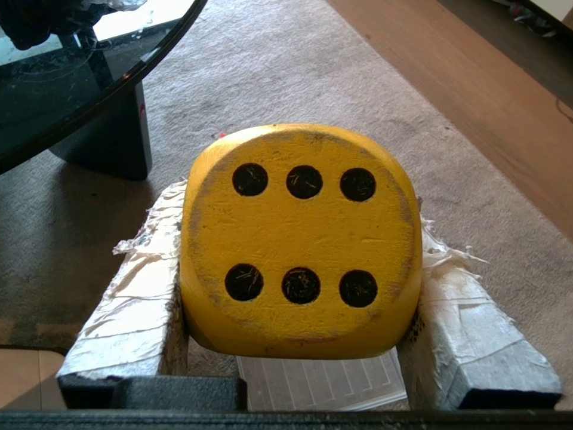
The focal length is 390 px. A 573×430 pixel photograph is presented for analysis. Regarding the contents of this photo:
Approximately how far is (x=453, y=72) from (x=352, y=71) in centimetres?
28.0

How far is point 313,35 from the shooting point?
1104 mm

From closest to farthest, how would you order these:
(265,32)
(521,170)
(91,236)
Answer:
(91,236) → (521,170) → (265,32)

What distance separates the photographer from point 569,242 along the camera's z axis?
84.0cm

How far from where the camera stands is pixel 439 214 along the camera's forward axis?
0.842 meters

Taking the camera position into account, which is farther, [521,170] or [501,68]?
[501,68]

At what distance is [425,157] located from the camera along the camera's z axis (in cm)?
91.7

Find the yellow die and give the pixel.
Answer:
(299, 239)

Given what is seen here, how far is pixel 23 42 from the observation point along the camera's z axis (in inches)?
15.22

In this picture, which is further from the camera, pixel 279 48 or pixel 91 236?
pixel 279 48

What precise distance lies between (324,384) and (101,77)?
0.569 meters

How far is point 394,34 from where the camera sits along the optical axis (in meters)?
1.136

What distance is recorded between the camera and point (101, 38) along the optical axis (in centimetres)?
40.0

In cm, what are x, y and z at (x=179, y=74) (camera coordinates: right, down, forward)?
(-28.5, -36.9, 98.8)

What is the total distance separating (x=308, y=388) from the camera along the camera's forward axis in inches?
25.51

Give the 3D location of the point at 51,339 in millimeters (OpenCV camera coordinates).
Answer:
(-422, 224, 646)

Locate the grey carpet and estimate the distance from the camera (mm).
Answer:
(288, 71), 1023 mm

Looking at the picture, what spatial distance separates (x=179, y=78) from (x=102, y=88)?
0.665 metres

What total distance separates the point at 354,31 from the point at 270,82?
328 millimetres
